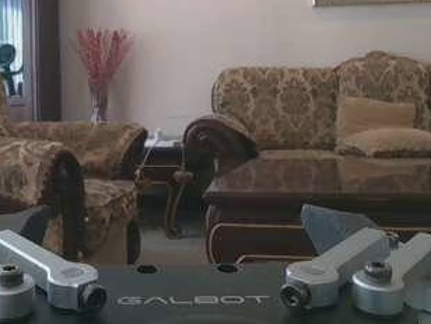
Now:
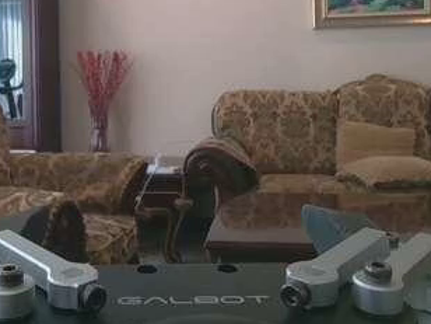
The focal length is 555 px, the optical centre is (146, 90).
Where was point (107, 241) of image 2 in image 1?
[106, 200]
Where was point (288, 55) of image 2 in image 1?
[288, 33]
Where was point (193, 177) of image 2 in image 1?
[193, 149]
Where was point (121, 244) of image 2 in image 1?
[120, 204]
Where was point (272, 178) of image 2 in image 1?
[271, 153]
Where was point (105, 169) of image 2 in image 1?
[105, 134]
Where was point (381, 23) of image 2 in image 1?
[381, 0]
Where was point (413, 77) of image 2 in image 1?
[413, 54]
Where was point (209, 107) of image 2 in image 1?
[209, 84]
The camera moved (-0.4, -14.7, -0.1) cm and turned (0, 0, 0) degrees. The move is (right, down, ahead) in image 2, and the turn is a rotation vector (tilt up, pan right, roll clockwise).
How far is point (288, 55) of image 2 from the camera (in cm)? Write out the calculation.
Match in image 1: (288, 33)
Lens distortion: small
With the camera's turn undone = (288, 33) rotated by (0, 0, 0) degrees = (288, 33)
Parallax in y = 33 - 55 = -22 px
Pixels from centre = 33 - 90 = -57 px
Depth = (focal length * move down - pixels from centre * move ahead) / parallax = (555 * (-14.7) - (-57) * (-0.1)) / (-22) = (-8158.5 - 5.7) / (-22) = -8164.2 / (-22) = 371.1 cm
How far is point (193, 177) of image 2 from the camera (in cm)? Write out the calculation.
Match in image 1: (193, 149)
Lens distortion: small
With the camera's turn undone = (193, 149) rotated by (0, 0, 0) degrees = (193, 149)
Parallax in y = 149 - 177 = -28 px
Pixels from centre = 149 - 90 = 59 px
Depth = (focal length * move down - pixels from centre * move ahead) / parallax = (555 * (-14.7) - 59 * (-0.1)) / (-28) = (-8158.5 - (-5.9)) / (-28) = -8152.6 / (-28) = 291.2 cm
